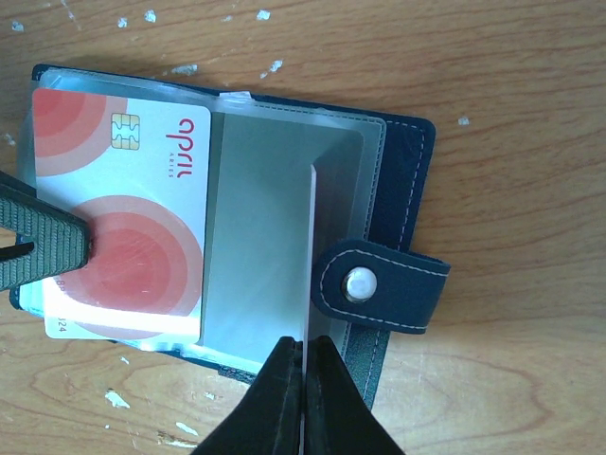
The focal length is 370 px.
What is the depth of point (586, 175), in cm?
10.7
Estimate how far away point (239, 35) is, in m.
0.13
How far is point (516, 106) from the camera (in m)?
0.11
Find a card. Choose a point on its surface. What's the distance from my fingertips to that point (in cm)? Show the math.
Where the fingertips would meet: pixel (308, 352), depth ≈ 9.6 cm
Card: pixel (123, 161), depth ≈ 12.2 cm
Ahead = object depth - fingertip depth = 12.2 - 9.6 = 2.6 cm
Right of the fingertips ≈ -6.1 cm
Down from the fingertips ≈ -5.4 cm
Distance = √(ahead² + right² + down²) = √(2.6² + (-6.1)² + (-5.4)²) = 8.6 cm
